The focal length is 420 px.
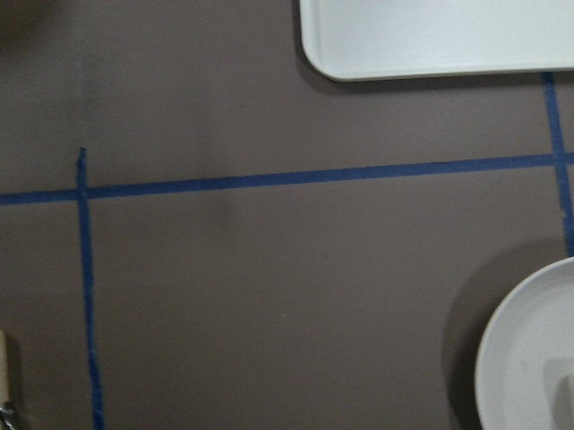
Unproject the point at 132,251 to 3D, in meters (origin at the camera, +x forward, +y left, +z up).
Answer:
(0.355, 0.132, -0.029)

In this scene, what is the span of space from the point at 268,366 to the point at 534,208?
0.835ft

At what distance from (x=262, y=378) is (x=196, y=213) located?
0.485ft

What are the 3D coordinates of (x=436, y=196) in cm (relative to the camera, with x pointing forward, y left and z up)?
(34.7, -12.4, 1.7)

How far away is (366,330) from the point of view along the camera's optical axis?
343 mm

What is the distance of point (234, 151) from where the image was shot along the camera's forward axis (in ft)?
1.169

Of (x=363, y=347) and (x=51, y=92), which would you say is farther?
(x=51, y=92)

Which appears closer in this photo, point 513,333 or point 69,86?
point 513,333

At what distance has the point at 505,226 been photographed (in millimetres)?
343

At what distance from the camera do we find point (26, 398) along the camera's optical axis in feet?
1.148

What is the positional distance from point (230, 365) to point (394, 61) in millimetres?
290

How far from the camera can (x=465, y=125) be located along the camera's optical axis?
0.349 metres

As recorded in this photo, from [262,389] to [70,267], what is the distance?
192 mm

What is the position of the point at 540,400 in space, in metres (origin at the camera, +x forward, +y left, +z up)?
(0.330, -0.201, -0.146)

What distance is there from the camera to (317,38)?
0.358 meters

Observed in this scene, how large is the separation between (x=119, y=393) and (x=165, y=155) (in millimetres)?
204

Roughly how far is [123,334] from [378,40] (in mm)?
330

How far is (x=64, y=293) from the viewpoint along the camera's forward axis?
1.163 ft

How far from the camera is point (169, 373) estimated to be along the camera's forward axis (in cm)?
34.7

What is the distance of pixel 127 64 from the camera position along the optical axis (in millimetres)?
365
